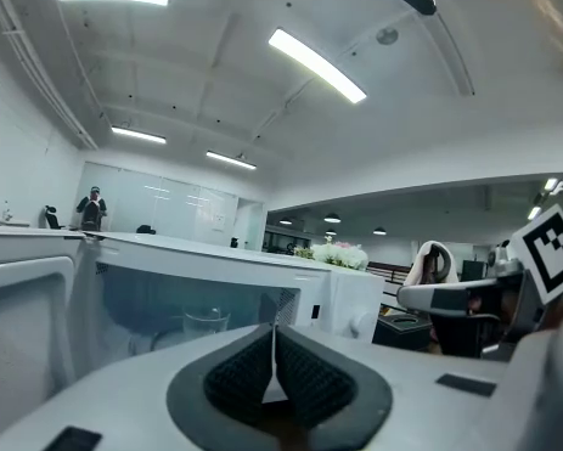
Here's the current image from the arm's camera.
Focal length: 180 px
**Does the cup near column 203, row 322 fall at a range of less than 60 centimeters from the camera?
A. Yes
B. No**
A

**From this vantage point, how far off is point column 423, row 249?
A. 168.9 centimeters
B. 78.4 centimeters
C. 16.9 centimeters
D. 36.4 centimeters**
B

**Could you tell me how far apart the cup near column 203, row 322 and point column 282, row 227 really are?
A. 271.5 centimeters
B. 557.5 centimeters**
B

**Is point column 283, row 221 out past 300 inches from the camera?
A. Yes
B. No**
B

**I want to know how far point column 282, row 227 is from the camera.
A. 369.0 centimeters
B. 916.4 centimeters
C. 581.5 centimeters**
C

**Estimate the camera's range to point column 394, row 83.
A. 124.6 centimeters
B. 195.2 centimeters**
B

